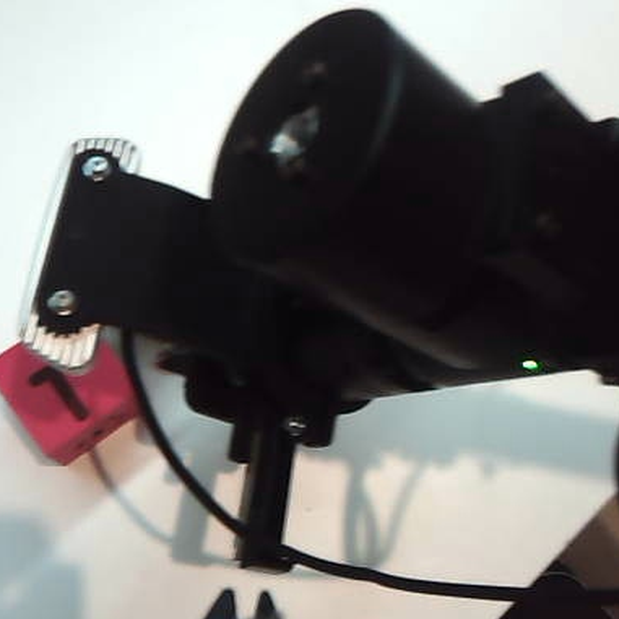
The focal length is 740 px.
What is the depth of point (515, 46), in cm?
48.0
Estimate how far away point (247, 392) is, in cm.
26.4
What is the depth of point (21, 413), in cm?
33.1
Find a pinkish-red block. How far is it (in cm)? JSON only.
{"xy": [69, 411], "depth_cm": 33.4}
